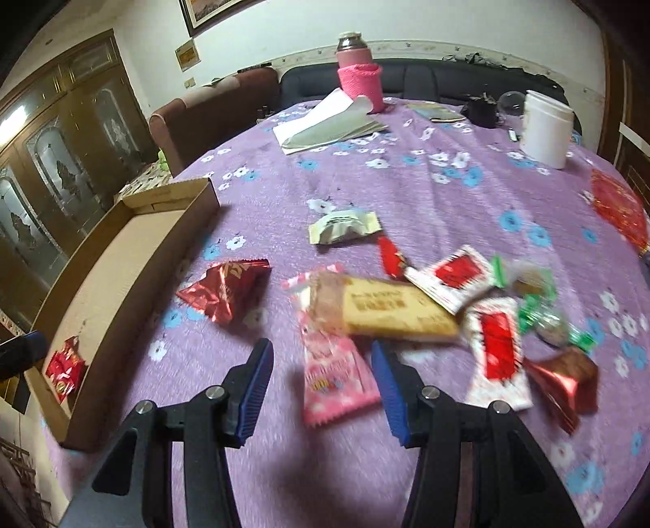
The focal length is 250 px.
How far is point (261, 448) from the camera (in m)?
0.109
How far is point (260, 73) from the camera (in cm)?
124.2
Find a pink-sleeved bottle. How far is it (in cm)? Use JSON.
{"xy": [358, 77], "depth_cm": 35.0}
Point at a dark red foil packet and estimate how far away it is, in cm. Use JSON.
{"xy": [222, 291], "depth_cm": 14.3}
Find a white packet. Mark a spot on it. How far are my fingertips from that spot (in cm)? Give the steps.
Where the fingertips would meet: at (323, 348), depth: about 12.9 cm
White packet: at (345, 227), depth: about 18.1 cm
Forward = object depth - fingertip depth = 18.1 - 12.9 = 5.2 cm
Right of the fingertips: about 1.7 cm
Down from the fingertips: about -7.5 cm
Total distance = sqrt(forward^2 + right^2 + down^2) = sqrt(5.2^2 + 1.7^2 + (-7.5)^2) = 9.3 cm
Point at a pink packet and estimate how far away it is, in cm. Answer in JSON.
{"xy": [334, 377], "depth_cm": 11.6}
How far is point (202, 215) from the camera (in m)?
0.243
